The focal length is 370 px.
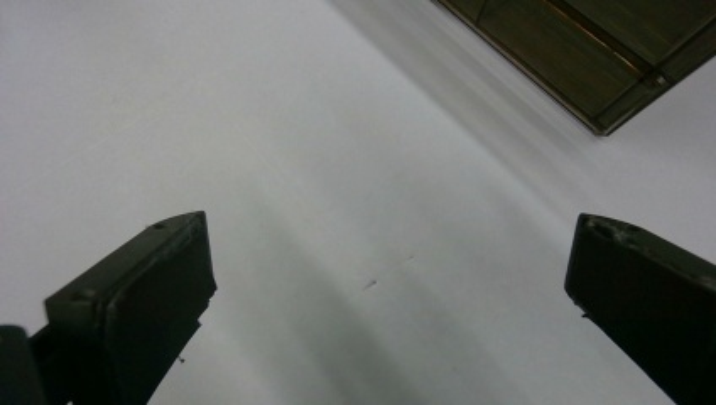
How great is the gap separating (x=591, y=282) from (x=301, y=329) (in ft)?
0.31

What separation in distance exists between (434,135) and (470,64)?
44mm

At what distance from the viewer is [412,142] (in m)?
0.16

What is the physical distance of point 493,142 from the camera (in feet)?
0.53

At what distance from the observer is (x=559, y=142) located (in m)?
0.16

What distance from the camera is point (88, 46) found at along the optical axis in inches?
6.86

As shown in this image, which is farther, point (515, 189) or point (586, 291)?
point (515, 189)

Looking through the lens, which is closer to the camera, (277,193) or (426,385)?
(426,385)

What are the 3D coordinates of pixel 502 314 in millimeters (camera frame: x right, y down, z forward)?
(55, 42, 138)

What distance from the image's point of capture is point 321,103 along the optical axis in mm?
166

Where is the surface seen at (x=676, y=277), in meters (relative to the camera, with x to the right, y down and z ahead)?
(0.057, 0.013, 0.064)

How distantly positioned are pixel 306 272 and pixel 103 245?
80mm

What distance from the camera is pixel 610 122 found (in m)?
0.16

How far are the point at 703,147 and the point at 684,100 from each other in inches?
0.98

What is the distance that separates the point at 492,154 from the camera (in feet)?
0.52

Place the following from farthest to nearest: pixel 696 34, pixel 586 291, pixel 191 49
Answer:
pixel 191 49, pixel 696 34, pixel 586 291

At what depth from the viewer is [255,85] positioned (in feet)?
0.55

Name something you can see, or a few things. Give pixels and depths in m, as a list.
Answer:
- box [593,51]: 0.148 m
